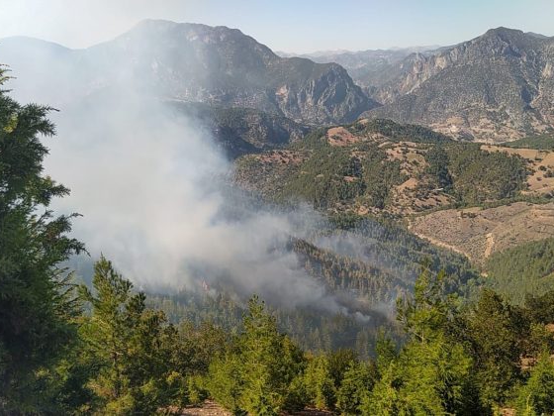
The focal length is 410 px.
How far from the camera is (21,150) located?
13.0 m

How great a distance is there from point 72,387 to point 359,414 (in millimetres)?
26180

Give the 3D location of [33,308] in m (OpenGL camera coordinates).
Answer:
(-6.97, -2.87, -11.63)

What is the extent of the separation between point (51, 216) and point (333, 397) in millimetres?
32137

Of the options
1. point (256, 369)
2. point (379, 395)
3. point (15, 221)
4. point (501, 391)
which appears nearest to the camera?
point (15, 221)

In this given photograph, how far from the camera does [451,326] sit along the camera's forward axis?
38.0 meters

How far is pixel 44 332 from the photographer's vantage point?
39.2 ft

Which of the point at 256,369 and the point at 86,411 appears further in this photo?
the point at 256,369

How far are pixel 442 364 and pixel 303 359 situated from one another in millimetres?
36312

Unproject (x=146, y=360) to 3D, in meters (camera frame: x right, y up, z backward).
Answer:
(-6.88, -8.03, -21.53)

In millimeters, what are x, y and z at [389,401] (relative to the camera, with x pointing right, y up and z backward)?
(4714, -8115, -17132)

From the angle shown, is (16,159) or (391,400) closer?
(16,159)

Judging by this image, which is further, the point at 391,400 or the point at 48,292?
the point at 391,400

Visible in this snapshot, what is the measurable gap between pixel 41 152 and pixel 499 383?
40.1 meters

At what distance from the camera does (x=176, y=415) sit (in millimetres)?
22896

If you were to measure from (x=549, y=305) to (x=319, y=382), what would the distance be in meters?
58.5

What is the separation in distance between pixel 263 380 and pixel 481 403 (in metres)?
12.1

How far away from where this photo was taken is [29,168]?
530 inches

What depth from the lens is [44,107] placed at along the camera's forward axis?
14.2 meters

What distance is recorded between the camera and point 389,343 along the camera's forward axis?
23969 mm

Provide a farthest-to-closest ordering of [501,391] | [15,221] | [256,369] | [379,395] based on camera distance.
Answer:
[501,391], [256,369], [379,395], [15,221]

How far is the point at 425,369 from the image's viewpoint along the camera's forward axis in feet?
54.8

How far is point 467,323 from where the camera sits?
47105 millimetres
